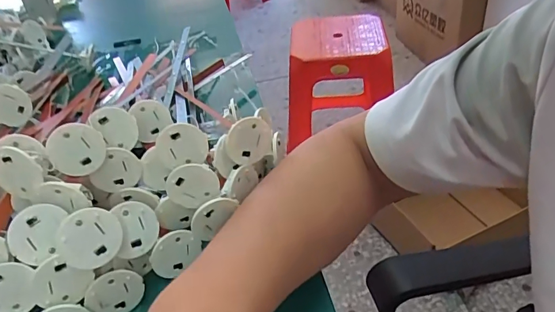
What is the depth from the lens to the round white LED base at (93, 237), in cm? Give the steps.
Edges: (56, 238), (122, 238)
Real span parallel to the image plane ≈ 4.2 cm
Apparent span = 122 - 56 = 66 px
Focal length ≈ 450 px
Depth = focal length × real span / apparent span = 450 × 4.2 / 66 = 28.6 cm
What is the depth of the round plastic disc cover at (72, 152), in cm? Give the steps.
Edges: (45, 148), (106, 148)
Real span parallel to the image plane ≈ 4.4 cm
Apparent span = 106 - 45 = 61 px
Depth = focal length × real span / apparent span = 450 × 4.4 / 61 = 32.5 cm
